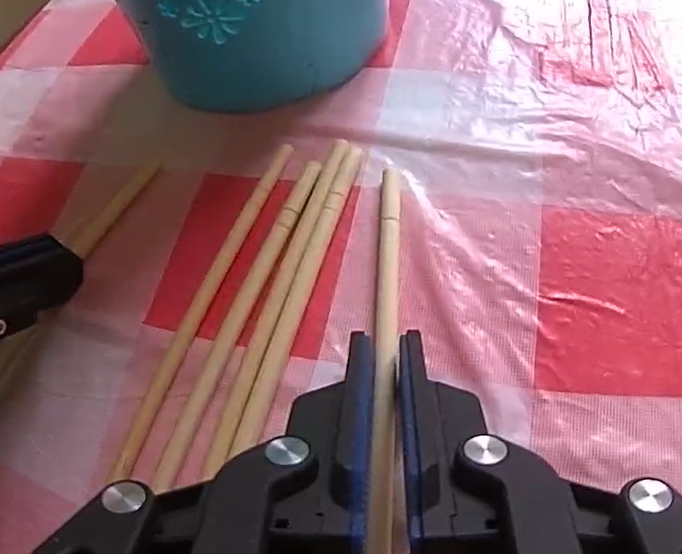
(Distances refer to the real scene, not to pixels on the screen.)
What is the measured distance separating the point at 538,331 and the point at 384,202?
0.195ft

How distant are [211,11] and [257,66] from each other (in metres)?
0.028

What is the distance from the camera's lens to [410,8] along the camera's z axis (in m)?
0.202

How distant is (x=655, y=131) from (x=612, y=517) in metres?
0.137

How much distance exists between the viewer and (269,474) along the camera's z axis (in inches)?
3.06

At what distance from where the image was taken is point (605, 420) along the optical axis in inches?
4.50

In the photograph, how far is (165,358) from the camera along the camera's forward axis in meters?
0.143

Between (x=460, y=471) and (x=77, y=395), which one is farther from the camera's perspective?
(x=77, y=395)

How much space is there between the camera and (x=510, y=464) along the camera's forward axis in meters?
0.077

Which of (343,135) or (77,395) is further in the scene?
(343,135)

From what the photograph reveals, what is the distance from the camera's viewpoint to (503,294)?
0.136 metres

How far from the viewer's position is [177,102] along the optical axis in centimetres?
19.5

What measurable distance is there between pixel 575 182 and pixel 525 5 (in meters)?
0.097

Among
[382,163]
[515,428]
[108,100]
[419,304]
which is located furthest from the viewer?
[108,100]

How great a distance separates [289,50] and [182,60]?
0.127ft

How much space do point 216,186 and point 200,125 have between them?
0.032 meters

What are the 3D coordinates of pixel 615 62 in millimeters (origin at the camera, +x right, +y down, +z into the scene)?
(104, -81, 169)

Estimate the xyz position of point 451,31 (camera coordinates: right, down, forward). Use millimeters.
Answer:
(43, -98, 190)

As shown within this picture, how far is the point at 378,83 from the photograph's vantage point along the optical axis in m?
0.182

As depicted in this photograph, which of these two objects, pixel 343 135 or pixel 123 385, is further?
pixel 343 135

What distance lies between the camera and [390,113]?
0.174 metres

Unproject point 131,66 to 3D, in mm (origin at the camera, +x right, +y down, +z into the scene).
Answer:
(-98, -94, 213)

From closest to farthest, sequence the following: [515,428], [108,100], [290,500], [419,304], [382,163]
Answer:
[290,500], [515,428], [419,304], [382,163], [108,100]
